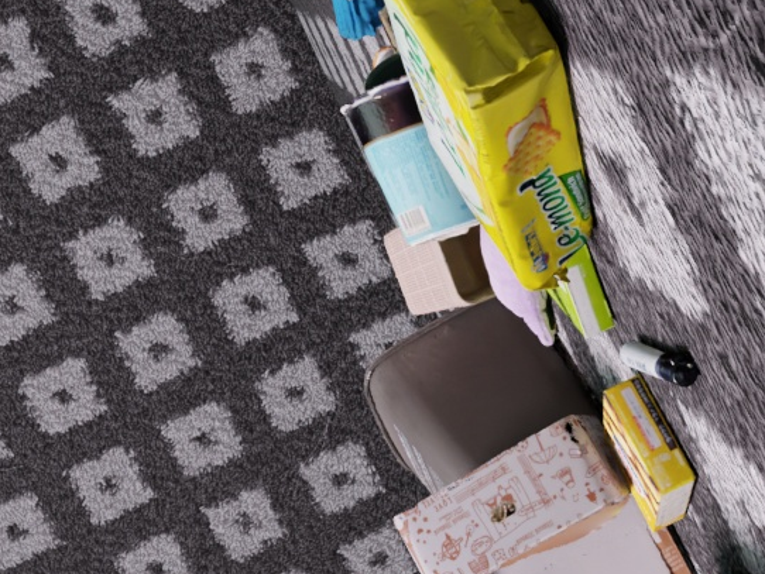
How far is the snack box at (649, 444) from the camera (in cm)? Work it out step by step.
Endpoints: (613, 385), (681, 520)
Real span: about 11.4 cm
Span in the image = sqrt((681 - 613)^2 + (520 - 385)^2) = 151 px
Focal length: about 1300 px
Depth = focal length * real span / span in the image = 1300 * 11.4 / 151 = 98.1 cm
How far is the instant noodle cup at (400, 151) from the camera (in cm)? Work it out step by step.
Endpoints: (370, 89), (443, 240)
Real span: about 12.8 cm
Span in the image = sqrt((443 - 370)^2 + (240 - 89)^2) = 168 px
Depth = focal length * real span / span in the image = 1300 * 12.8 / 168 = 99.0 cm
